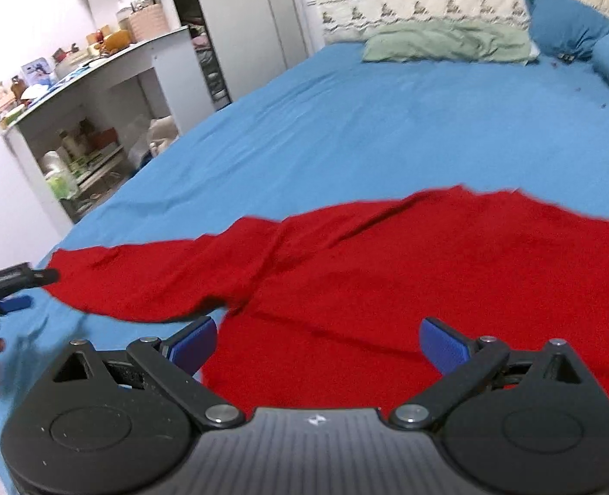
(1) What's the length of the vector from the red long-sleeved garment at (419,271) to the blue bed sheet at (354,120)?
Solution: 18.2 inches.
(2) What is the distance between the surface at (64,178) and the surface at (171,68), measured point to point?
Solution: 20.7 inches.
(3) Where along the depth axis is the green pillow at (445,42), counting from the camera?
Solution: 34.6 inches.
